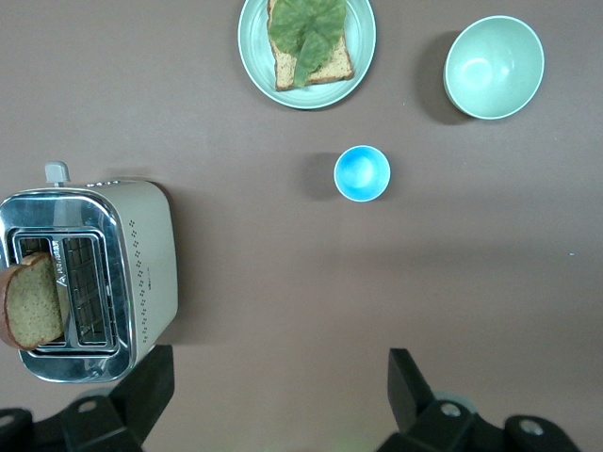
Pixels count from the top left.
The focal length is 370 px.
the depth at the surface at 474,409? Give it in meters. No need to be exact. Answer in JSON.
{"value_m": 0.66}
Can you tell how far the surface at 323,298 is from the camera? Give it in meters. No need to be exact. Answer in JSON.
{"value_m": 0.63}
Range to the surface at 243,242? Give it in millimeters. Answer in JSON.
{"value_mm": 610}
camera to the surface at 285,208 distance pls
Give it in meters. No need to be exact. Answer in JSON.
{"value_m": 0.60}
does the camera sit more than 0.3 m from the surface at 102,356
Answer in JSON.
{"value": true}
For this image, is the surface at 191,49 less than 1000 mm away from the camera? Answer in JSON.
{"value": true}
